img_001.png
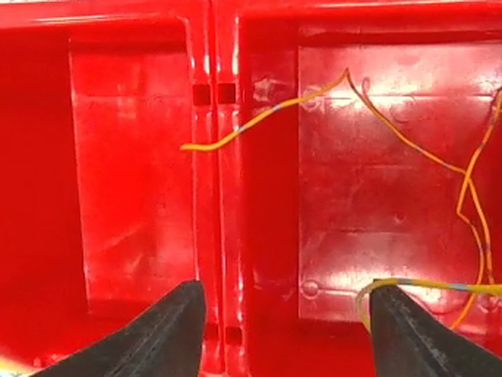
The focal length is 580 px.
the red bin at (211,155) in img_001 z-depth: 21 centimeters
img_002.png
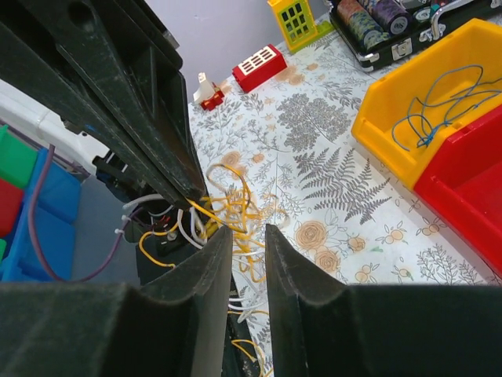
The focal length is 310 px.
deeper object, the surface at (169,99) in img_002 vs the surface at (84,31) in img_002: the surface at (169,99) in img_002
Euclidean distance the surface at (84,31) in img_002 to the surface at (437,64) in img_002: 39 centimeters
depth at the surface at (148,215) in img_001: 31 centimeters
